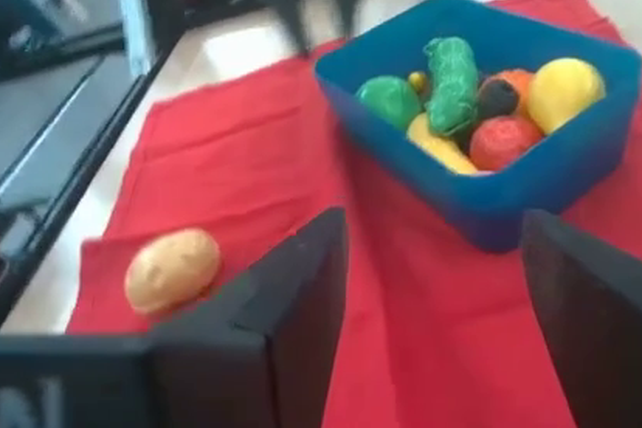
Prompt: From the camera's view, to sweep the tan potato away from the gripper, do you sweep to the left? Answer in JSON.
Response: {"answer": "yes"}

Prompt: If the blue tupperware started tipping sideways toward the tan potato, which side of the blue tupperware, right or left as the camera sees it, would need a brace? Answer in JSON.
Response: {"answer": "left"}

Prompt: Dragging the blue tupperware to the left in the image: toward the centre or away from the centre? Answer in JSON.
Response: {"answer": "toward the centre"}

